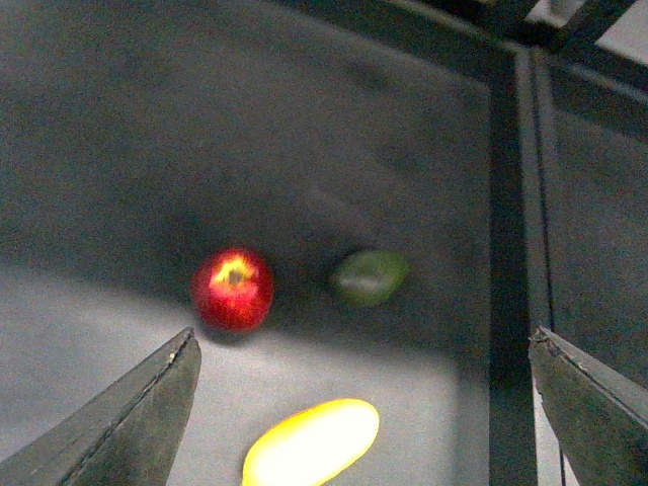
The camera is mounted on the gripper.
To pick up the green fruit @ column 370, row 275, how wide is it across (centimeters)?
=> 7.2cm
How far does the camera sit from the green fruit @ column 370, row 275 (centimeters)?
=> 39.0cm
